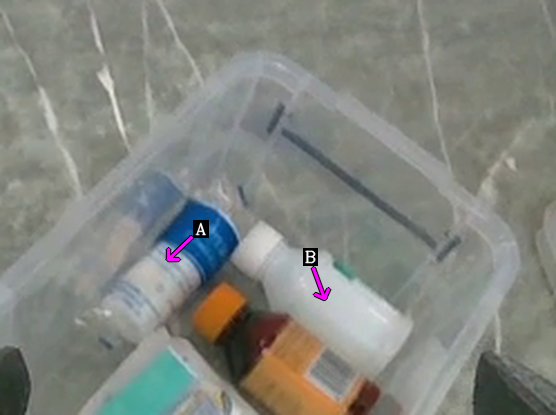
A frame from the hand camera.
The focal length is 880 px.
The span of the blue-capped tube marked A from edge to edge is 3.0cm.
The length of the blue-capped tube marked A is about 8.8cm.
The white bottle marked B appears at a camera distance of 45.3cm.
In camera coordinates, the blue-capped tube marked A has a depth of 44.9cm.
